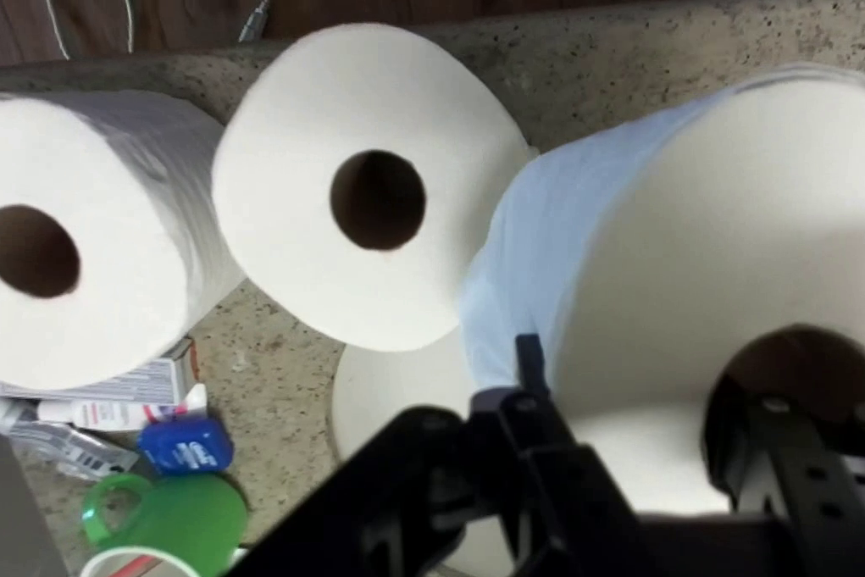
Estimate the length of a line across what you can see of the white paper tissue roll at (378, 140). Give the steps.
True span: about 13.0 cm
Opposite edges: (301, 319), (423, 38)
Span in the image = sqrt((423 - 301)^2 + (319 - 38)^2) = 306 px
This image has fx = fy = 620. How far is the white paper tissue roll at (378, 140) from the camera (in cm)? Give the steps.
Distance = focal length * true span / span in the image = 620 * 13.0 / 306 = 26.3 cm
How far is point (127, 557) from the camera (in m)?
0.388
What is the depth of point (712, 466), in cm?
13.5
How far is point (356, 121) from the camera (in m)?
0.249
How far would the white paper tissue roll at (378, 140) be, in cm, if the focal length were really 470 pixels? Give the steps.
Distance = focal length * true span / span in the image = 470 * 13.0 / 306 = 20.0 cm
